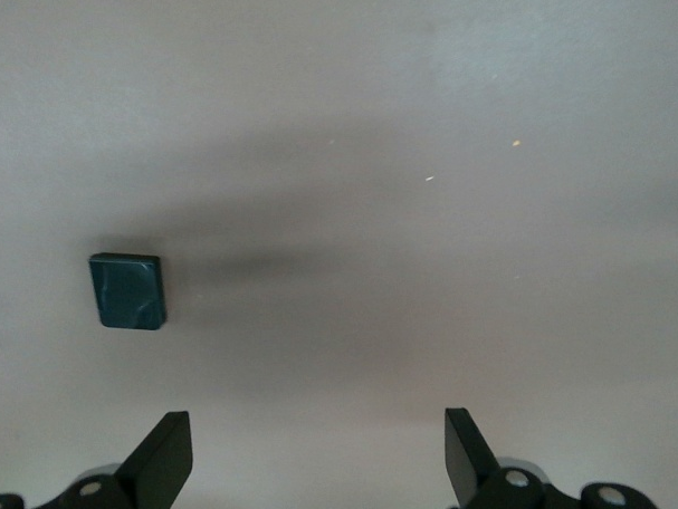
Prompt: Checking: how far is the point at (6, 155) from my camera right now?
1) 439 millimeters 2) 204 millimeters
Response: 1) 439 millimeters

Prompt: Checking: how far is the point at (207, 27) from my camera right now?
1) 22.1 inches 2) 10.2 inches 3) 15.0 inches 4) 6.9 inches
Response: 3) 15.0 inches

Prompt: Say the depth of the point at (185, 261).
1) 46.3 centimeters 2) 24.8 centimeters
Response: 1) 46.3 centimeters

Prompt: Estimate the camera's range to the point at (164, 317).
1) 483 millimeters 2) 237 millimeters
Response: 1) 483 millimeters

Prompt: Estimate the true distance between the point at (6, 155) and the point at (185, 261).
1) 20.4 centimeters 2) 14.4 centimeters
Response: 1) 20.4 centimeters

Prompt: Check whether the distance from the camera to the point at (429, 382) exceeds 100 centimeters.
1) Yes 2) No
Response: 2) No

